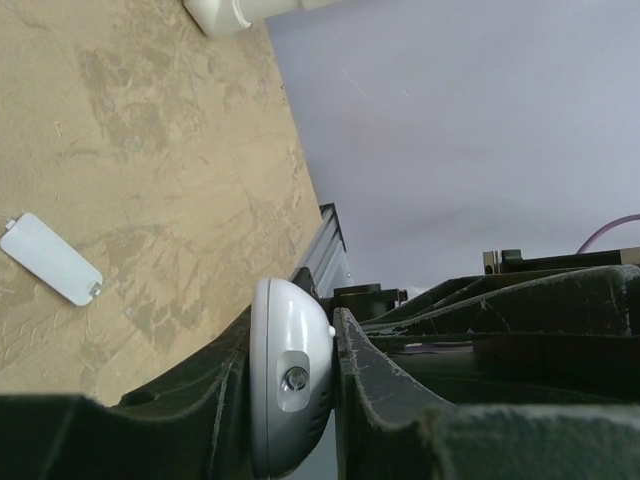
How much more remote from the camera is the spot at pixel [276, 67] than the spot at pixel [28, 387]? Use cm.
40.2

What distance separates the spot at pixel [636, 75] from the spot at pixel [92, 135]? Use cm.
69.5

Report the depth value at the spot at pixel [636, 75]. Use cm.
59.8

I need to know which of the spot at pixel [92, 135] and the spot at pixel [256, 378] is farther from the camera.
spot at pixel [92, 135]

